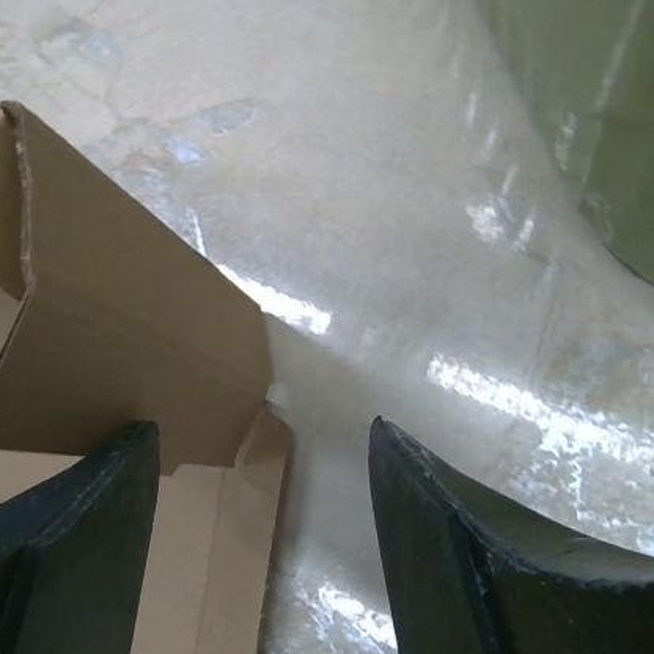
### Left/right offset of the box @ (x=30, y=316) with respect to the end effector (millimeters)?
The left/right gap between the gripper fingers and the box @ (x=30, y=316) measures 39 mm to the left.

